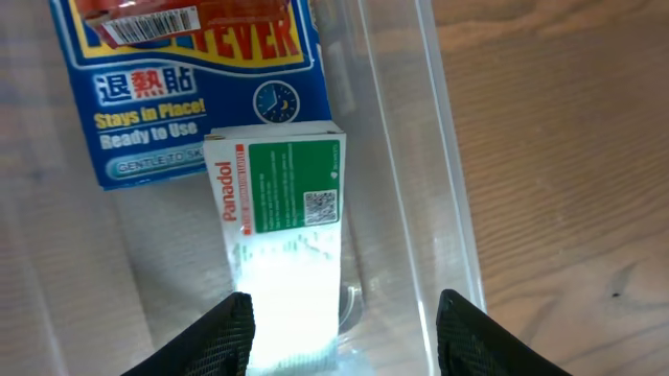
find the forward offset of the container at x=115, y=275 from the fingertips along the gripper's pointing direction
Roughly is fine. Still 0.06 m.
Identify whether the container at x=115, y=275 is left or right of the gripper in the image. I'm going with left.
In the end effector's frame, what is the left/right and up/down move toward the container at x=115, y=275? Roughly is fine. The gripper should go 0.11 m left and 0.04 m down.
